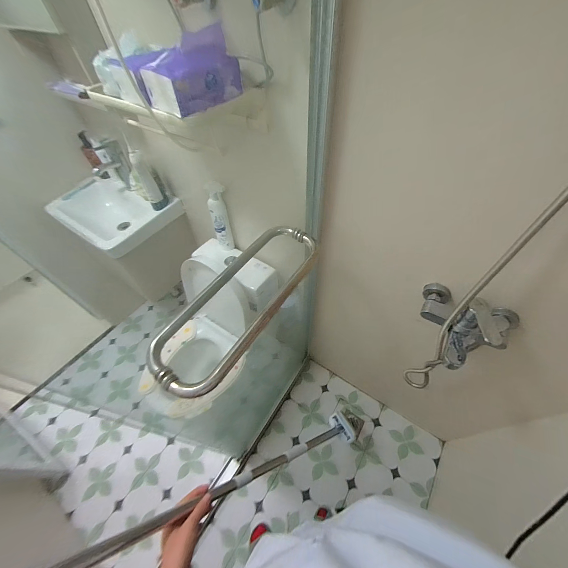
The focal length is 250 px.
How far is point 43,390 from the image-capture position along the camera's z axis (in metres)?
1.763

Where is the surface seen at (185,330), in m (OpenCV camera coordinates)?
(-0.458, 0.215, 1.169)

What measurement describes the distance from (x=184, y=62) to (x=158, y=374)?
0.529m

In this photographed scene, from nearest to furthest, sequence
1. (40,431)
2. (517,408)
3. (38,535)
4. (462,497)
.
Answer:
(517,408)
(462,497)
(38,535)
(40,431)

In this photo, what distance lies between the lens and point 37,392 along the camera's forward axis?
5.640 feet

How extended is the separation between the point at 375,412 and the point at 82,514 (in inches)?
59.02

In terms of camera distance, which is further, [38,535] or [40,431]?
[40,431]

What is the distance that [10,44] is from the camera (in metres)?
0.744

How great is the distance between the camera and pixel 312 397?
1.380 m

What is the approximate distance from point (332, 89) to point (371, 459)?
1429 mm

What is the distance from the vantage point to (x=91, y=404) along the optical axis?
160.6cm

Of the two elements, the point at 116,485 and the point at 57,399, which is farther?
the point at 57,399

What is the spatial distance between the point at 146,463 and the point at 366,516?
1427mm

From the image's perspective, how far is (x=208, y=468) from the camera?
1241 millimetres

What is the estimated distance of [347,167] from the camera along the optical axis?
1.914 ft

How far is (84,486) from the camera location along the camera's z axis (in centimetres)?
130.1

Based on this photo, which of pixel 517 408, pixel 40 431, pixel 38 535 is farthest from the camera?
pixel 40 431

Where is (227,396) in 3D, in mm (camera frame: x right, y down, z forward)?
(-319, 631, 1409)

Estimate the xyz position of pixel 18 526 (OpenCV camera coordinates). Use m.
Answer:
(-1.163, 1.064, 1.104)

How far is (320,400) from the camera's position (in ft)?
4.498

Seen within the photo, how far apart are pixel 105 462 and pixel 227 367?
4.959ft

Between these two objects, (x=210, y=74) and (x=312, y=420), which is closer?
(x=210, y=74)

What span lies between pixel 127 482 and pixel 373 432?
4.135 feet
